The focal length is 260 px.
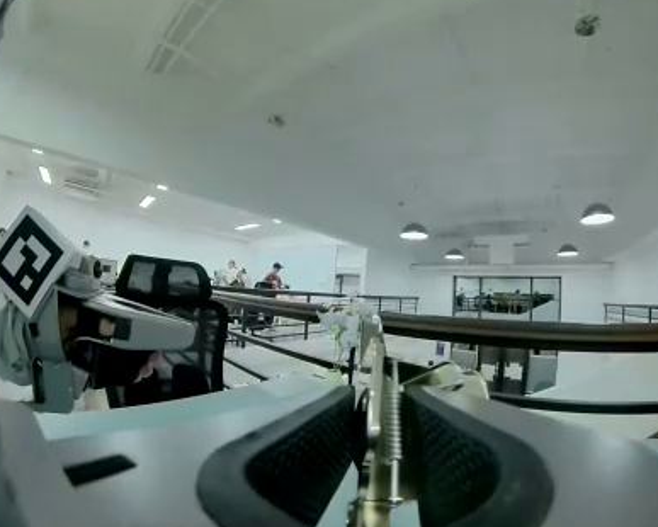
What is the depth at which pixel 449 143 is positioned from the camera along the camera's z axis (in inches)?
123.97

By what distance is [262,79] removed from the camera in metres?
2.438

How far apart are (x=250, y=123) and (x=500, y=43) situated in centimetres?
291.7

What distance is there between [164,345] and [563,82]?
361.6 cm

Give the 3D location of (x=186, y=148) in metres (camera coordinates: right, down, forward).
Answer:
(-1.862, -1.423, 3.019)

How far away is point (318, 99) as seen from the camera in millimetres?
2715

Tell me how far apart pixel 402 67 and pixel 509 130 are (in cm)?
168.3

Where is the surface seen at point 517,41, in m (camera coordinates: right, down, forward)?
(1.691, -2.167, 1.544)

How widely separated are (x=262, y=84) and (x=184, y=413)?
9.936 ft

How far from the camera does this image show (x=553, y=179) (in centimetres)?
308.6

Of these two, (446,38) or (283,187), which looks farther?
(283,187)

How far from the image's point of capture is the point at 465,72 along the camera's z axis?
208.5 cm

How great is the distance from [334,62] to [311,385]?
9.360 ft

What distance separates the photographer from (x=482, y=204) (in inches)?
174.96

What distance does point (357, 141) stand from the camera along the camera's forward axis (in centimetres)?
335.9

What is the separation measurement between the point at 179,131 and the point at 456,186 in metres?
4.282

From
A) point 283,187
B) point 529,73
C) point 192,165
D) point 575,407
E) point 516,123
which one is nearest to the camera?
point 575,407

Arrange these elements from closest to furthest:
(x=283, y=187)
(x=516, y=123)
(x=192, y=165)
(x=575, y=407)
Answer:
(x=575, y=407) < (x=516, y=123) < (x=192, y=165) < (x=283, y=187)

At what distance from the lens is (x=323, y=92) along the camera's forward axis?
2626 mm

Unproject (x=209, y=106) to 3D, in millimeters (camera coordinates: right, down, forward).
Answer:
(-1440, -1781, 2661)

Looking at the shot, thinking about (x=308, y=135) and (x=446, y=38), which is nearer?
(x=446, y=38)

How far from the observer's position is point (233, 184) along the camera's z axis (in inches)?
144.78

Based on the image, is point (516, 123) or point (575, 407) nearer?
point (575, 407)
